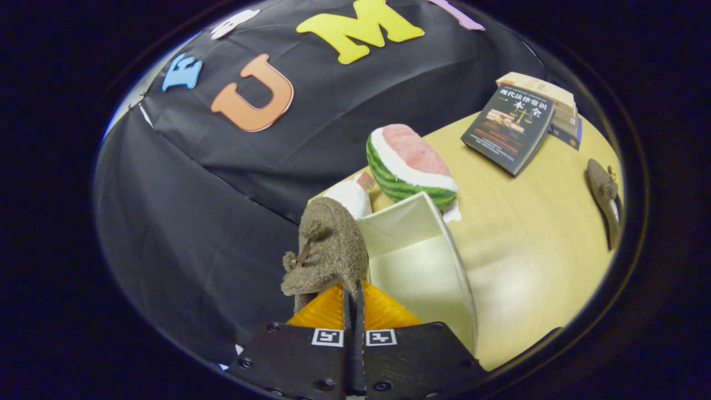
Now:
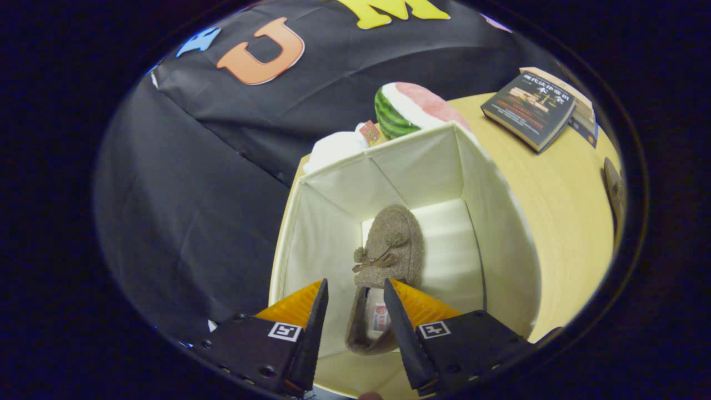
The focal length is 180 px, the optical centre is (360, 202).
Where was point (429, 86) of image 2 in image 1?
[413, 120]
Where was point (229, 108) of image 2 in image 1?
[233, 154]
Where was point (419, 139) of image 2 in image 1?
[400, 207]
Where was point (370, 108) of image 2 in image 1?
[363, 150]
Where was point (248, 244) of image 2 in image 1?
[267, 279]
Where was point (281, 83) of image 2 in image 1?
[278, 129]
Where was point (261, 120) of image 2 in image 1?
[265, 167]
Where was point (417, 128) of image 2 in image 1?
[403, 182]
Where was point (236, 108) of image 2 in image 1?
[239, 155]
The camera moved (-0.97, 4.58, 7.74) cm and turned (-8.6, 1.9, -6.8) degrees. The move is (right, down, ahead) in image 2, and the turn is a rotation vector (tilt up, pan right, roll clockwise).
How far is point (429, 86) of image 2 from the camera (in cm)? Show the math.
Same point in image 1: (413, 120)
Lens distortion: too large to triangulate
Depth ≈ 44.3 cm
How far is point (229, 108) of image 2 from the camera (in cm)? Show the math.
Same point in image 1: (233, 154)
Lens distortion: too large to triangulate
Depth ≈ 45.6 cm
